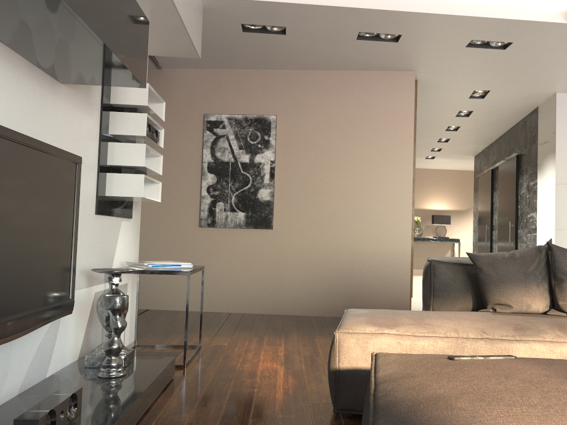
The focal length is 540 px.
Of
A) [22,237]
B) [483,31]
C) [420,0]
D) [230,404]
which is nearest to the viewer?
[22,237]

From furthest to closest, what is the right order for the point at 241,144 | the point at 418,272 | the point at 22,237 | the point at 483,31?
the point at 418,272 > the point at 241,144 > the point at 483,31 > the point at 22,237

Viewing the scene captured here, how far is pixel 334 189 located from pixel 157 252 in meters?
1.93

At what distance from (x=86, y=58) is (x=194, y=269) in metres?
1.59

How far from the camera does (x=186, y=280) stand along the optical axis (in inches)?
222

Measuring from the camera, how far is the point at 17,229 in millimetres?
1969

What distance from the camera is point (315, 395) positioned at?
2.68 meters

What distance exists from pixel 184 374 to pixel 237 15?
8.95ft

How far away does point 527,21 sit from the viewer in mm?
4009

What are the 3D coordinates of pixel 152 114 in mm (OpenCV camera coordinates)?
(-818, -619, 3530)

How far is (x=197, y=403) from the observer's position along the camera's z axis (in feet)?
8.40

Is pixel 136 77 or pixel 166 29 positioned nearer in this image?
pixel 136 77

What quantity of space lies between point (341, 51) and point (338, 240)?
1.82 metres

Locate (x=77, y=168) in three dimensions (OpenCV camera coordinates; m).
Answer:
(-0.89, -0.19, 2.47)

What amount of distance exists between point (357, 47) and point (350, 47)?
6cm

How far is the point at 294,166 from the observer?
18.1 feet

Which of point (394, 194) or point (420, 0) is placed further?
point (394, 194)

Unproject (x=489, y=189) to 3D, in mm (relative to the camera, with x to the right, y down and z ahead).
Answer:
(3474, -386, 8867)

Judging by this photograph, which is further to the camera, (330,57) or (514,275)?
(330,57)

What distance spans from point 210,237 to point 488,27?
327 cm

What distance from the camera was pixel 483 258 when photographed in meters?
2.81

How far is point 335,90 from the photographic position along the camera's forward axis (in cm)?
550

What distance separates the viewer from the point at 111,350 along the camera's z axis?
8.50ft
